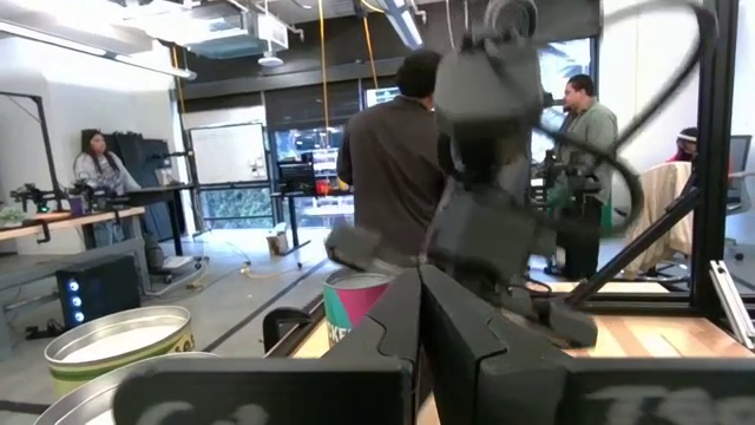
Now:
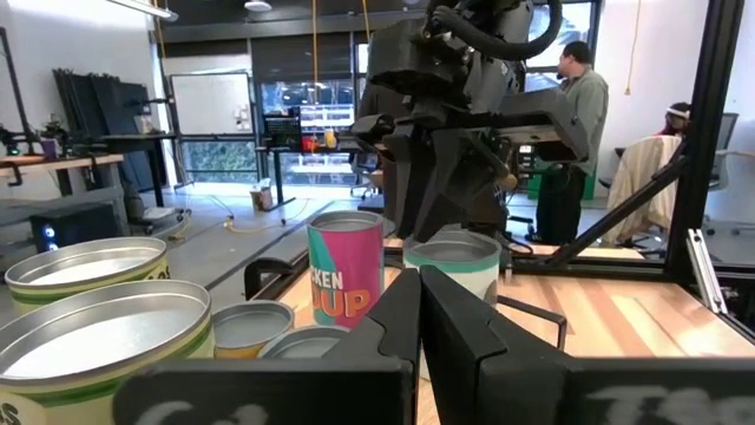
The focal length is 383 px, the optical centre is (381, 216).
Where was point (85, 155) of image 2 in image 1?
[109, 209]
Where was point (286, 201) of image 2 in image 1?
[301, 244]
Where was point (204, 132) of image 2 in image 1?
[221, 181]
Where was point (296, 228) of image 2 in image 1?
[313, 271]
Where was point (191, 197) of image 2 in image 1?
[209, 245]
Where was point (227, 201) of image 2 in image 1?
[243, 247]
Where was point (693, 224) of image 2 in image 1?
[714, 256]
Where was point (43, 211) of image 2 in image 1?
[68, 266]
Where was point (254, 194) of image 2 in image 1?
[270, 239]
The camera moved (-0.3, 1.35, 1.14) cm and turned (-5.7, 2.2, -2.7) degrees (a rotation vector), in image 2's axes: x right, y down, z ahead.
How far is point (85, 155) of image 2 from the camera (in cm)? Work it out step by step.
Same point in image 1: (109, 209)
Lens distortion: small
Without the rotation = (109, 209) rotated by (5.7, -2.2, 2.7) degrees = (85, 156)
Shift in y = 156 − 155 = 1 px, too small to triangulate
Depth by eye ≈ 303.8 cm
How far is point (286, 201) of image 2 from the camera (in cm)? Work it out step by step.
Same point in image 1: (301, 244)
Lens distortion: small
Without the rotation = (301, 244) rotated by (5.7, -2.2, 2.7) degrees = (285, 202)
Shift in x = 285 − 286 = -1 px, too small to triangulate
Depth by eye ≈ 481.3 cm
